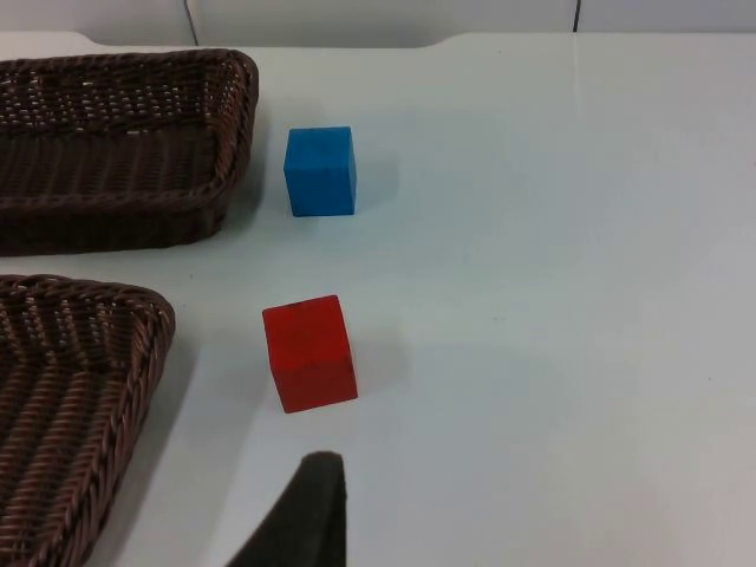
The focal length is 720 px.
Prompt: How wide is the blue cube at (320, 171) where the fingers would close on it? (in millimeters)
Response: 53 millimeters or so.

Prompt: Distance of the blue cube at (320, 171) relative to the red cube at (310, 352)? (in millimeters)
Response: Around 169 millimeters, point to point.

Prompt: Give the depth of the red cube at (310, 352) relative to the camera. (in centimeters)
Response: 42.5 centimeters or so.

